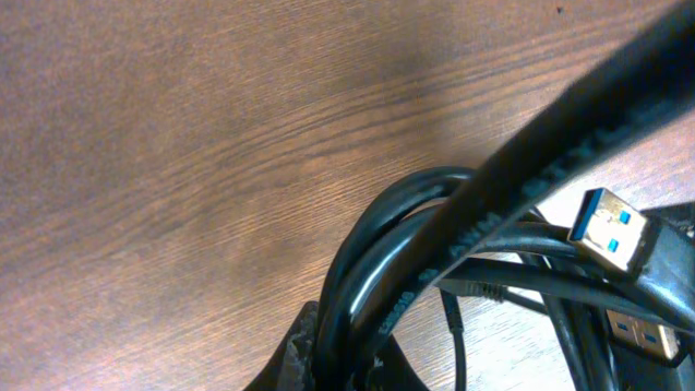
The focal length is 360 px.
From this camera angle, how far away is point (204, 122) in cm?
22.7

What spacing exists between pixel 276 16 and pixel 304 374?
0.773 feet

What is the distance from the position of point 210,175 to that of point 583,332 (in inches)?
8.17

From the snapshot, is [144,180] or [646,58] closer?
[646,58]

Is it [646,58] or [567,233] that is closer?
[646,58]

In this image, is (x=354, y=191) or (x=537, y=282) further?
(x=354, y=191)

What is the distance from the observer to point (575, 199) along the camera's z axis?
0.27 metres

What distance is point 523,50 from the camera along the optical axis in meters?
0.26

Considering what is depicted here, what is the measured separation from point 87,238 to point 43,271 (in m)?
0.03

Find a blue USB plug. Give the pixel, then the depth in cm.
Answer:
(611, 230), 8.3 cm

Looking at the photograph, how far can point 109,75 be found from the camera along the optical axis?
0.22 meters

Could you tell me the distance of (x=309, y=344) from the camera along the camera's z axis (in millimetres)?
69

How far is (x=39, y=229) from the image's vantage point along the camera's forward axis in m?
0.21

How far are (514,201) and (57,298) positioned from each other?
0.26 meters

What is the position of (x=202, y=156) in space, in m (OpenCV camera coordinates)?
(-0.093, -0.025, 0.226)

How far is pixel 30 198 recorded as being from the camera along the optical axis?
21.0cm

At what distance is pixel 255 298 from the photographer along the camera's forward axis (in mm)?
227

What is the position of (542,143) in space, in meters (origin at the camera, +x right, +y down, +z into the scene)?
(0.024, -0.006, 0.043)
